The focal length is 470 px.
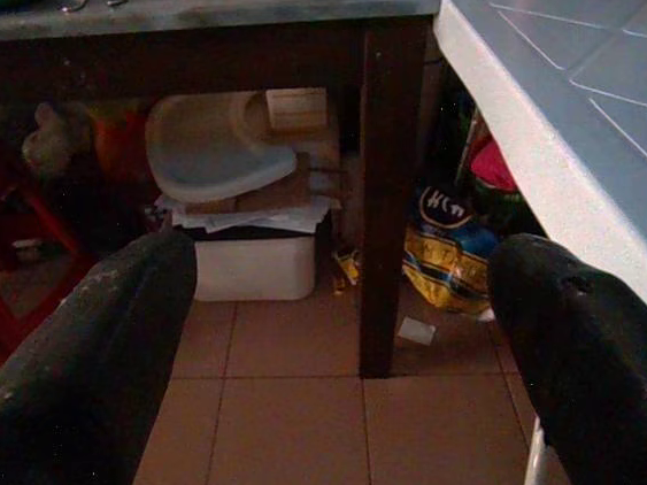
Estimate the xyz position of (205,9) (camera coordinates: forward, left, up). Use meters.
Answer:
(0.422, 0.109, 0.213)

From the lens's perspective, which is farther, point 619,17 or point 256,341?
point 256,341

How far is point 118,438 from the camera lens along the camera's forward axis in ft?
0.21

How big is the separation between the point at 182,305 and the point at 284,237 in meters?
0.83

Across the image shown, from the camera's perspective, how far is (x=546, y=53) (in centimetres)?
29.1

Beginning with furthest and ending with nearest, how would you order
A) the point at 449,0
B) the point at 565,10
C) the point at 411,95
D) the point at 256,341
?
the point at 256,341
the point at 411,95
the point at 449,0
the point at 565,10

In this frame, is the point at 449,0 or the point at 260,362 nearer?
the point at 449,0

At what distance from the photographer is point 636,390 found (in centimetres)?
6.2

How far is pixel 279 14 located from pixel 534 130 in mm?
281

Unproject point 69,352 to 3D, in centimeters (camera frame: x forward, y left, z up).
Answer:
(6.1, 3.4, -1.5)

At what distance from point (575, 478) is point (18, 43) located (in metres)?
0.56

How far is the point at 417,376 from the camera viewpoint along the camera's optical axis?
3.032 ft

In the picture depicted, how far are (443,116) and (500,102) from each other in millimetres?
798

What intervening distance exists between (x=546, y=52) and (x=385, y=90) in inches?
8.80

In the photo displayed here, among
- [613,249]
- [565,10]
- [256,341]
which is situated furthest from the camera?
[256,341]

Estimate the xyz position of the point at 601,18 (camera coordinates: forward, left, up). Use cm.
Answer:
(32.4, -19.2, 15.5)

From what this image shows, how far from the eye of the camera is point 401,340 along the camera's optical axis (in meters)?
0.98

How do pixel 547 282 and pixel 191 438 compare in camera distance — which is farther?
pixel 191 438

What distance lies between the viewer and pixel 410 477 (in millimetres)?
789

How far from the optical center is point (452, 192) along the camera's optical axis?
98.8cm

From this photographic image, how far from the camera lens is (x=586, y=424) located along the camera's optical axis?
71mm

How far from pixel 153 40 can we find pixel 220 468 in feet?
2.27

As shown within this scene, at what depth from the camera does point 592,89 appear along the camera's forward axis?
9.92 inches
